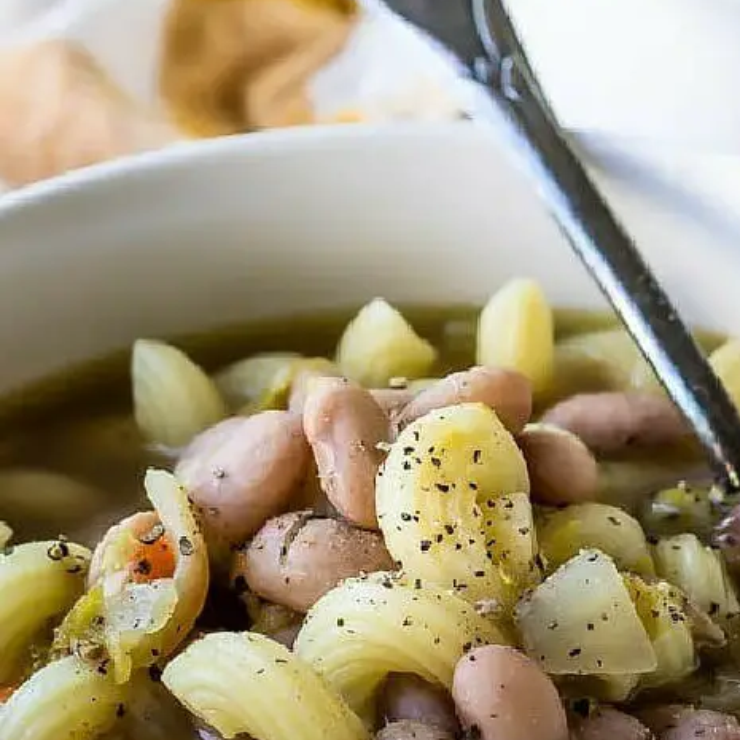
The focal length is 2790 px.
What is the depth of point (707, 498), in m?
0.319
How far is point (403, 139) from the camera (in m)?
0.349
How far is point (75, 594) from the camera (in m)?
0.294
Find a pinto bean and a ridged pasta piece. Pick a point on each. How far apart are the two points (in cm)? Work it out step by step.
Pinto bean: at (307, 557), depth ≈ 28.6 cm
Ridged pasta piece: at (140, 594), depth ≈ 28.2 cm
Difference in the image plane ≈ 1.7 cm
Depth difference = 28.6 − 28.2 = 0.4 cm
Distance = √(difference in the image plane² + depth difference²) = √(1.7² + 0.4²) = 1.7 cm
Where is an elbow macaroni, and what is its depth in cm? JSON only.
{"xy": [389, 634], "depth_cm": 27.0}
